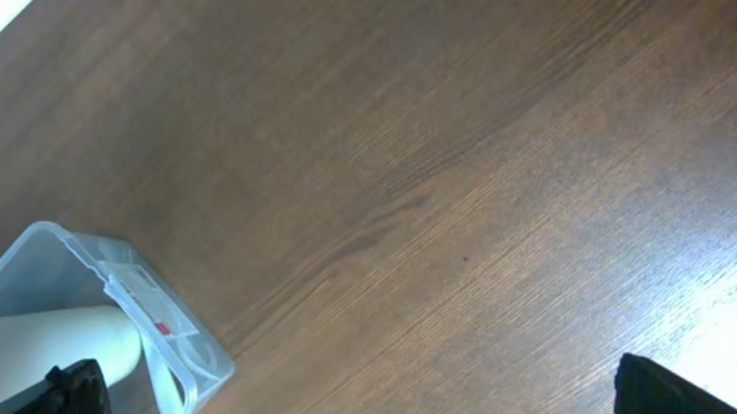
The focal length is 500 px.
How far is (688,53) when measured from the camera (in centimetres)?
39.6

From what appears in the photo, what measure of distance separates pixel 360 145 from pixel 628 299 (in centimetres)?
24.2

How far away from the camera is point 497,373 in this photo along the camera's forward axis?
0.394 metres

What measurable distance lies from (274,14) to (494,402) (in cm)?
38.2

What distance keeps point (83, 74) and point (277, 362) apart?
33.7 cm

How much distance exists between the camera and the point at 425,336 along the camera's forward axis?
40.5cm

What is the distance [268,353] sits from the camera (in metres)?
0.422

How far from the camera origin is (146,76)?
0.467 meters

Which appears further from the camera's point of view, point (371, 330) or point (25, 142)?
point (25, 142)

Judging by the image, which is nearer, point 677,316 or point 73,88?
point 677,316

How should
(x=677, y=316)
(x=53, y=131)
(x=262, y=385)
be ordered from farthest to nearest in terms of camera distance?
1. (x=53, y=131)
2. (x=262, y=385)
3. (x=677, y=316)

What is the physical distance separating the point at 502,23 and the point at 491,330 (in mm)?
252

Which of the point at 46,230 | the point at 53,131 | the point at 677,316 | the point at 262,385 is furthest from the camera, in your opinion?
the point at 53,131

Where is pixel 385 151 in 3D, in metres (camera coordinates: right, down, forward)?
(0.014, -0.047, 0.425)

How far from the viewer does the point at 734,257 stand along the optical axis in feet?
1.236

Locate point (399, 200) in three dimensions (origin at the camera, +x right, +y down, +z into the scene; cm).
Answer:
(2.5, -0.5, 41.9)

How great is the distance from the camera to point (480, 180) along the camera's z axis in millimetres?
411

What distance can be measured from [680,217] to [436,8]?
25.7cm

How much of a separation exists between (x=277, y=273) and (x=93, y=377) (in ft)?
1.119

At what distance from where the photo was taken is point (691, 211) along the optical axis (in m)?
0.384

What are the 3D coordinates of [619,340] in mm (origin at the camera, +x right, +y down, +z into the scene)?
(189, 101, 383)

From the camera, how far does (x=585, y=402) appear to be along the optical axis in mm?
382

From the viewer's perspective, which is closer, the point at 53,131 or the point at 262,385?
the point at 262,385
